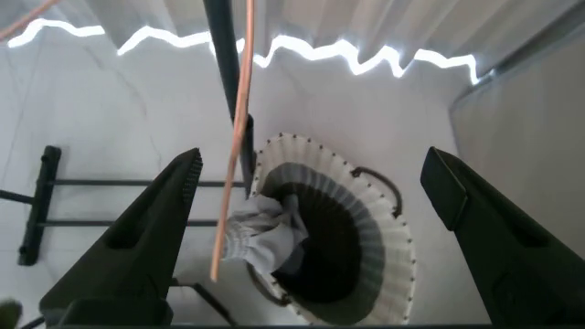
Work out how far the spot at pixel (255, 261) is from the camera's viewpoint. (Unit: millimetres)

Close to 581mm.

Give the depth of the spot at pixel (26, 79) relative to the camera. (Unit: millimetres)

It's 1124mm away.

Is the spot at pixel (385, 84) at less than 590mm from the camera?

No

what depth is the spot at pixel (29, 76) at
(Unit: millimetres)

The spot at pixel (29, 76) sits about 1128mm away.

